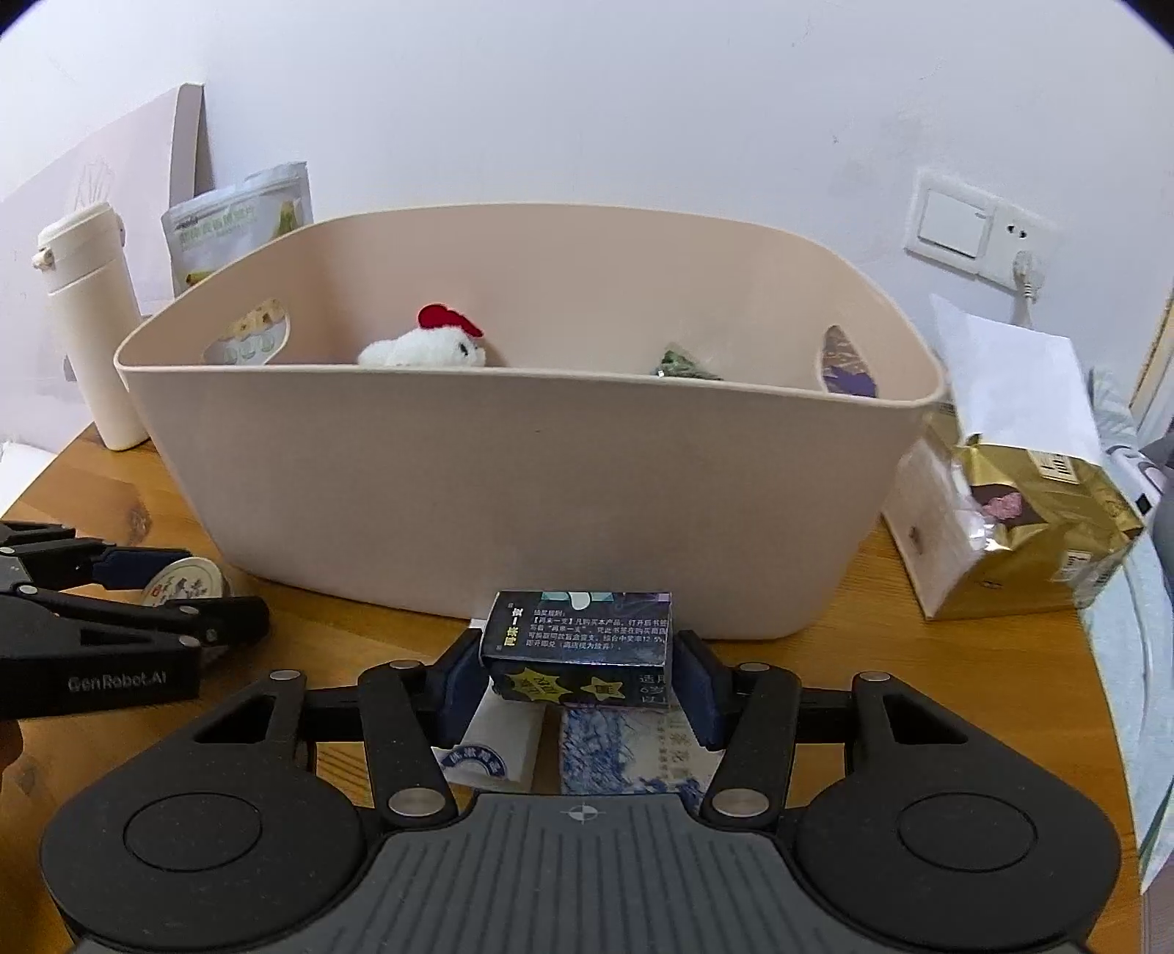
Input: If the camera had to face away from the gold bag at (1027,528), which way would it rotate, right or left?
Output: left
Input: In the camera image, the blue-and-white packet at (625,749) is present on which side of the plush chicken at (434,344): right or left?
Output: right
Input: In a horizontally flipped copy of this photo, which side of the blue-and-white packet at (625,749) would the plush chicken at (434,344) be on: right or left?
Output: right
